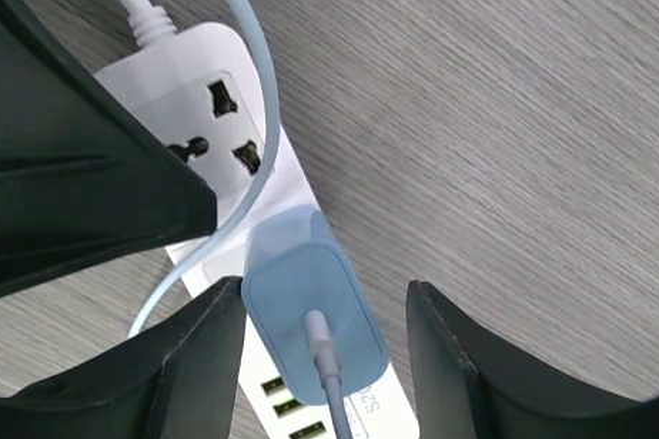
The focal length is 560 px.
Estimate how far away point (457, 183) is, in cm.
20.7
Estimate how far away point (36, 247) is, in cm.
12.5
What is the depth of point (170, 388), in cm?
8.3
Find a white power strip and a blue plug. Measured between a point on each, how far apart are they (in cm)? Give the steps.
White power strip: pixel (207, 54), depth ≈ 15.9 cm
Blue plug: pixel (298, 270), depth ≈ 13.3 cm
Offset in the image plane ≈ 6.5 cm
Depth offset = 15.9 − 13.3 = 2.6 cm
Straight-line distance = √(offset in the image plane² + depth offset²) = √(6.5² + 2.6²) = 7.0 cm
